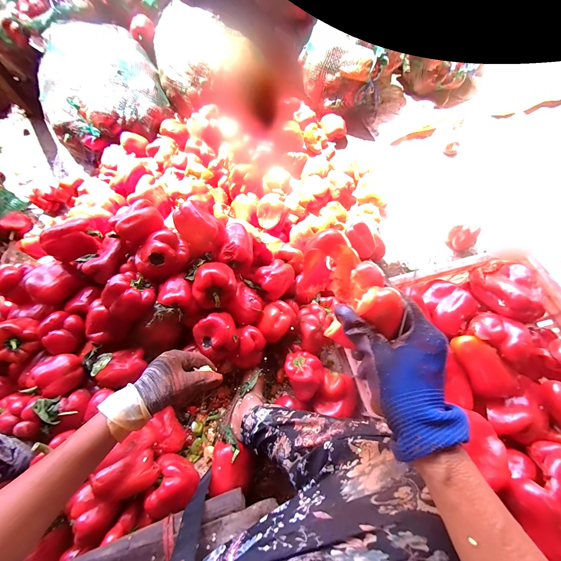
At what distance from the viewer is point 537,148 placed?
984 millimetres

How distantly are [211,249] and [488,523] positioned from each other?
57.4 centimetres

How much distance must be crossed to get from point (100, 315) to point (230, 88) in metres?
1.014

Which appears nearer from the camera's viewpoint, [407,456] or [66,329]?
[407,456]

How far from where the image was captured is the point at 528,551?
0.537 ft

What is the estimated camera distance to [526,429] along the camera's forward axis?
14.78 inches

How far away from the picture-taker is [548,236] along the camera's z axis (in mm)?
831

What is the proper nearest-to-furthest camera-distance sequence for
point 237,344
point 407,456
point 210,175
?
point 407,456 → point 237,344 → point 210,175

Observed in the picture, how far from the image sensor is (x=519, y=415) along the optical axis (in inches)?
14.98

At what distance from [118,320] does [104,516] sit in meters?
0.350

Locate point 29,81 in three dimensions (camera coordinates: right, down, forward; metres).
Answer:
(-1.115, -0.883, 1.136)

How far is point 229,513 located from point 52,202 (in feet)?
3.344

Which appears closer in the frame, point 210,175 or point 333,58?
point 210,175

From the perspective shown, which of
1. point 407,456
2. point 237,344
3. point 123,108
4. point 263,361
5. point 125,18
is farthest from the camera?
point 125,18

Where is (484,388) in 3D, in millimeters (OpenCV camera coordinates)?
(314, 166, 393)

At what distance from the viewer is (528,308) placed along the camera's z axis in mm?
405

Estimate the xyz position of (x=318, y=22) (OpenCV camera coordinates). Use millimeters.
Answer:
(141, -943, 934)

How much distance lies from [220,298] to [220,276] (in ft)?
0.185

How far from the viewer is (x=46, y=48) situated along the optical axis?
0.910m

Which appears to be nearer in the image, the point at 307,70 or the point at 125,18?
the point at 307,70

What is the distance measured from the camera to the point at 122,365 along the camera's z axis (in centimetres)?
54.8

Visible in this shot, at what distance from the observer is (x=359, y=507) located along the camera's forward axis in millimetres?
261

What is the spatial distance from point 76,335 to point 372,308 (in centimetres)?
66.8
